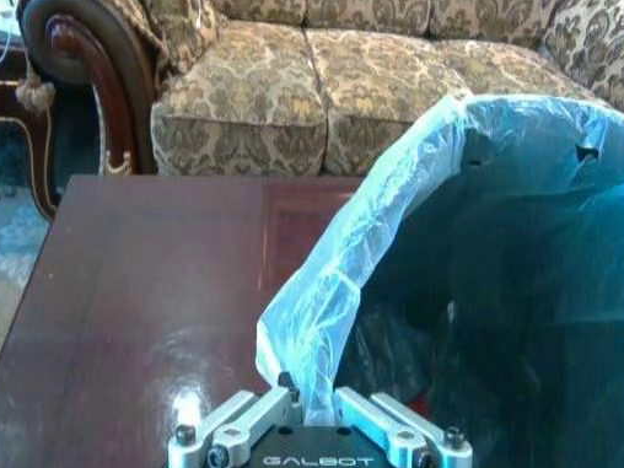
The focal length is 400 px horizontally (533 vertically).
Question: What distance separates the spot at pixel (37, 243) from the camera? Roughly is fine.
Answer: Approximately 1299 mm

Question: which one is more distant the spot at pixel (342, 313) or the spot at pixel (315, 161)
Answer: The spot at pixel (315, 161)

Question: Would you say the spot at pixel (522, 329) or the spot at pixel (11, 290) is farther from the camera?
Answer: The spot at pixel (11, 290)

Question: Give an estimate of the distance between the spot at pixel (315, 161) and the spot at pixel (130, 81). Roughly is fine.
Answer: Approximately 564 mm

